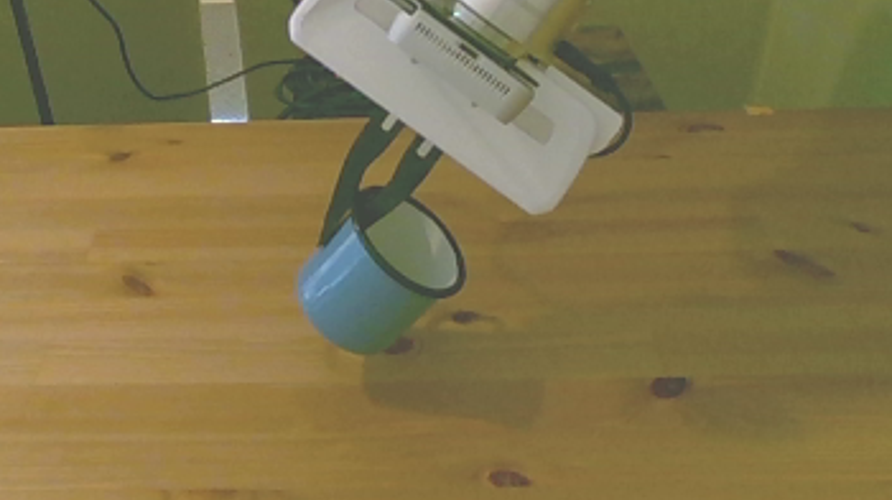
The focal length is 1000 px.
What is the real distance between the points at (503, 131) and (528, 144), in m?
0.02
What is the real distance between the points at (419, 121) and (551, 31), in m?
0.10
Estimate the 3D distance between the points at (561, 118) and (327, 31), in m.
0.15
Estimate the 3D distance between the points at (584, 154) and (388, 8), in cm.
14.6
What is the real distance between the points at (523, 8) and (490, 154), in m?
0.09
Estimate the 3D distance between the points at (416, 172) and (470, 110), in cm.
5.2
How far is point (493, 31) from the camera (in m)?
0.58
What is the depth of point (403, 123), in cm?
61.8
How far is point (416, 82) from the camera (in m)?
0.60
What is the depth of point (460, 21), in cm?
58.4
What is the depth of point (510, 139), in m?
0.60
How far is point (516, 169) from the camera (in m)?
0.61
